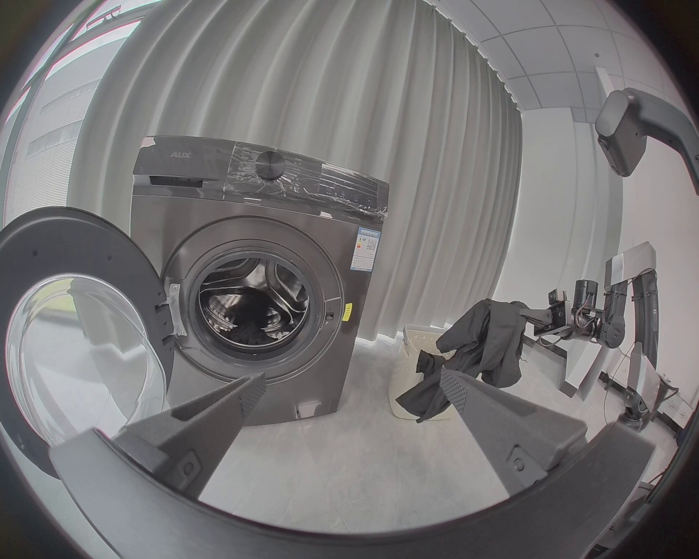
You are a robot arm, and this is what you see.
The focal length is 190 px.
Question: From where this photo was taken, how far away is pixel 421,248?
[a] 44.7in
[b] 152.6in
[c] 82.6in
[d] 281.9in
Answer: [a] 44.7in

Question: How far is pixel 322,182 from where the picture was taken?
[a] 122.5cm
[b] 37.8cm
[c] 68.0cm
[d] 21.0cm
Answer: [b] 37.8cm

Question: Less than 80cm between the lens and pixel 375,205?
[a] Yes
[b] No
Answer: [a] Yes

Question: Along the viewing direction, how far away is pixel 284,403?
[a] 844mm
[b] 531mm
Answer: [b] 531mm

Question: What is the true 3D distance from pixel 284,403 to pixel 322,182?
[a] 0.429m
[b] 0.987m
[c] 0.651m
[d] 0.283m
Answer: [c] 0.651m

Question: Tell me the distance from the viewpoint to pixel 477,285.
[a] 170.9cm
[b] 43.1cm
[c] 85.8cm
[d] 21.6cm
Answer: [a] 170.9cm

